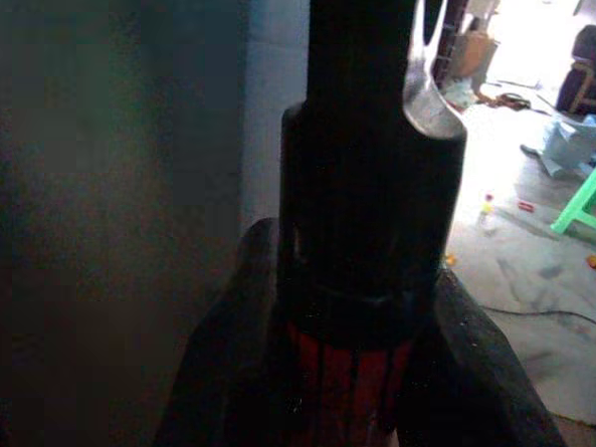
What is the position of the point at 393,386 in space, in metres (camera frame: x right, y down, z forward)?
(0.015, 0.026, 0.065)

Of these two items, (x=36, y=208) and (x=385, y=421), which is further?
(x=36, y=208)

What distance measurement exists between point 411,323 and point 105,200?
1.320ft

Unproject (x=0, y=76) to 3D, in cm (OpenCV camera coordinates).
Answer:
(-19.7, -9.7, 27.0)

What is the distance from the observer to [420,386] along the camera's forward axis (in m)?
0.062

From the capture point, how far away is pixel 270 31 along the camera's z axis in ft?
2.352

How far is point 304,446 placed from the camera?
0.235 ft

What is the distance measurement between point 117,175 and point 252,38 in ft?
1.433

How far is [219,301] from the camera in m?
0.067

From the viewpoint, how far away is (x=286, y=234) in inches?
2.38

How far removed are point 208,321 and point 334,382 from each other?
0.022m

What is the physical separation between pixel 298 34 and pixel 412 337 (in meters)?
0.739

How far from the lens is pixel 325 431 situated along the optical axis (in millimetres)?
68

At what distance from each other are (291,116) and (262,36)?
0.738 m

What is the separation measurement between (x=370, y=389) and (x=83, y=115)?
36.8cm

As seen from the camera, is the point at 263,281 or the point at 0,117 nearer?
the point at 263,281

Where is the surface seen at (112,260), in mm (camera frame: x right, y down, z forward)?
(-199, 40, 437)

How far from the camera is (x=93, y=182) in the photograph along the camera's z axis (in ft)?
1.256

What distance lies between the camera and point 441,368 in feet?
0.191

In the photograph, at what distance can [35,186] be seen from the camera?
0.318 m

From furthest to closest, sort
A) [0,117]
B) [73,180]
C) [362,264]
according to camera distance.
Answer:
[73,180] > [0,117] > [362,264]

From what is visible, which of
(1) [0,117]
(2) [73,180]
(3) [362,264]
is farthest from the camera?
(2) [73,180]
